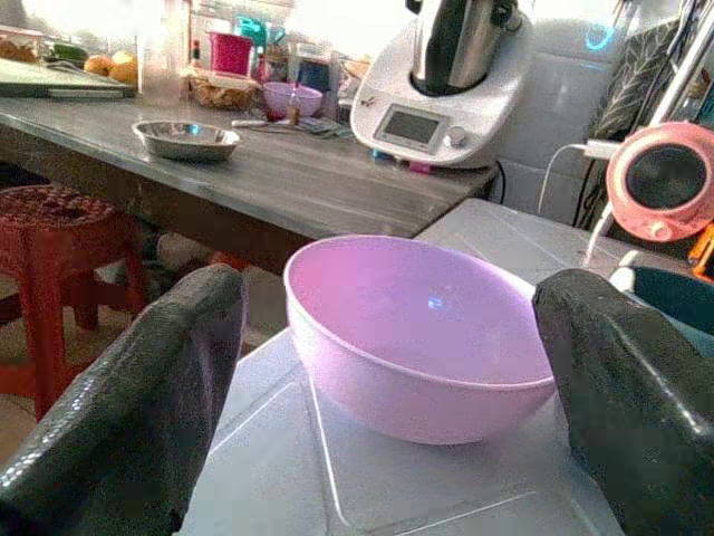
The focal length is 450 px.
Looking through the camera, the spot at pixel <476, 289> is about 10.6 in away.
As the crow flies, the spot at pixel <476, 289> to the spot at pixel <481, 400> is 4.7 in.
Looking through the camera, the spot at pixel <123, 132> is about 25.9 in away.
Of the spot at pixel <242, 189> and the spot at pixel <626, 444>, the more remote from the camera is the spot at pixel <242, 189>.
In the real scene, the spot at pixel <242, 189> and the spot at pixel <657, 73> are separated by 27.6 in, point to point.
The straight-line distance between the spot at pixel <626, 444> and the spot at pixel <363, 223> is 16.9 in.
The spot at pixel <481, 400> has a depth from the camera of 6.3 in.
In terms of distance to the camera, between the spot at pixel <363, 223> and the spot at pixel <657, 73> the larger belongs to the spot at pixel <657, 73>.
